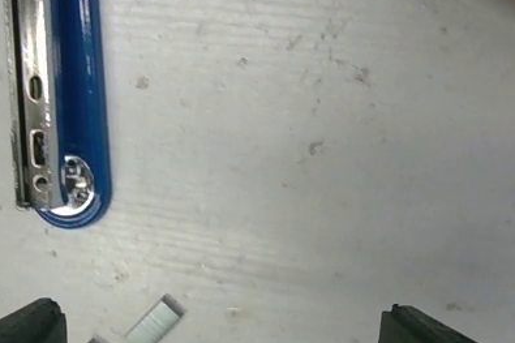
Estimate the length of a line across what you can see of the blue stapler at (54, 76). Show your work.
True span ≈ 3.8 cm
Endpoints: (10, 80), (103, 73)
Apparent span = √((103 - 10)² + (80 - 73)²) = 93 px
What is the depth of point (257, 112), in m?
0.24
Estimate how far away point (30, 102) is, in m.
0.22
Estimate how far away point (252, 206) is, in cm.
24.6
